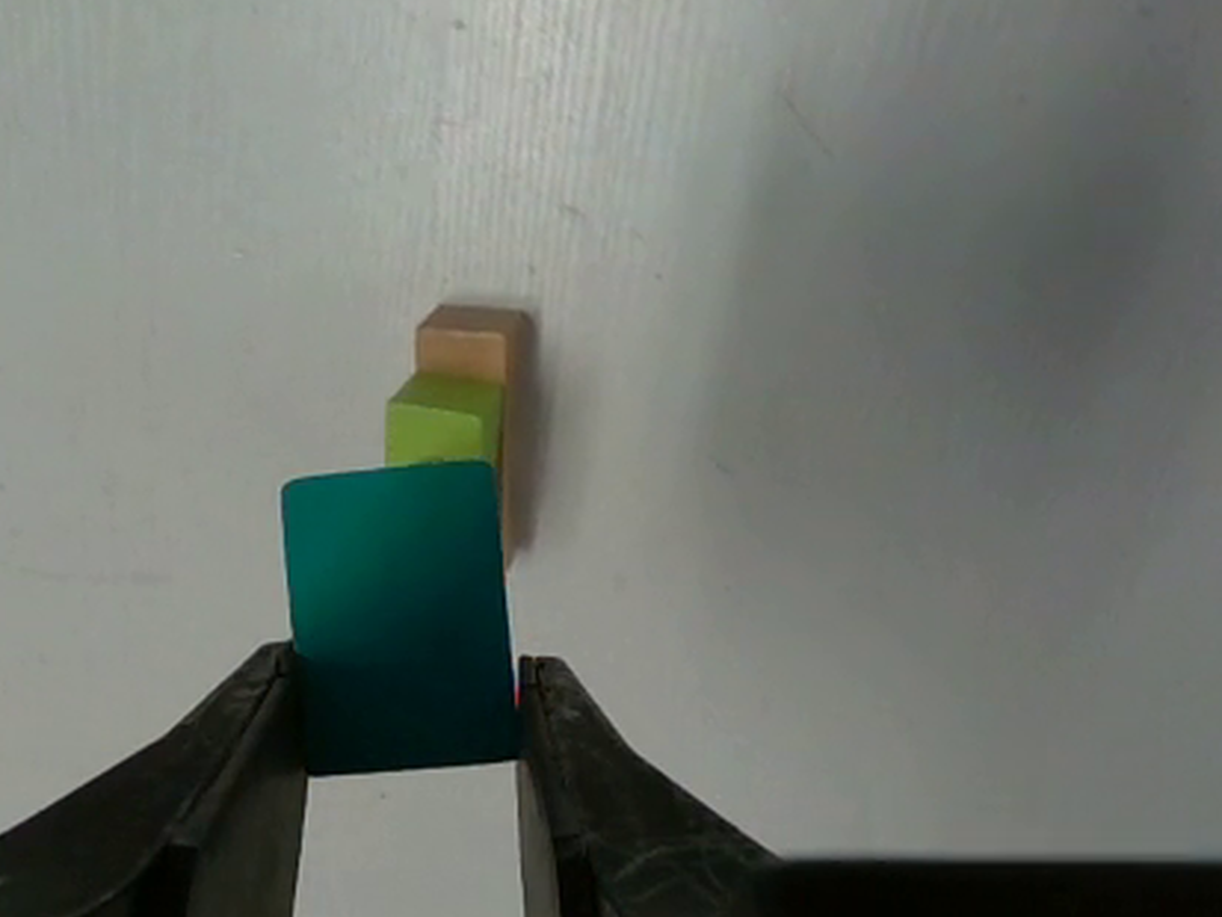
Considering the gripper fingers open to 40 mm, is the teal block at (392,551) narrow enough to fit between them? Write 1 for yes and 0 for no. 1
Is the lime-green block at (442,418) a place that the teal block at (392,551) reaches by moving closer to the camera or farther from the camera? Farther
To be horizontally centred in the wrist-camera photo, does the teal block at (392,551) need to move right or left? Right
